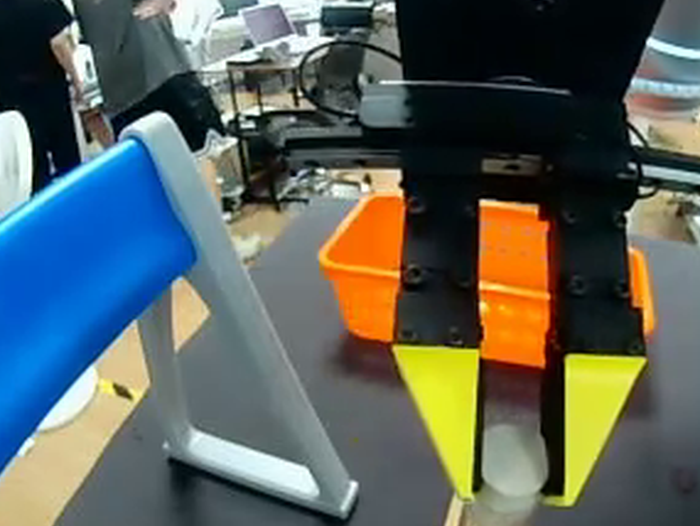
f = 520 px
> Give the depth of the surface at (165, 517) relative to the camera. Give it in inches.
13.7 inches.
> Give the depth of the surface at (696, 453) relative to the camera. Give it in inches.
13.3 inches.
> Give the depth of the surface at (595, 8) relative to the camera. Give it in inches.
4.2 inches.
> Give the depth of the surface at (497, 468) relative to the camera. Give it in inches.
4.5 inches.
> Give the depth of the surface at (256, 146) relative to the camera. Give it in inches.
101.3 inches.
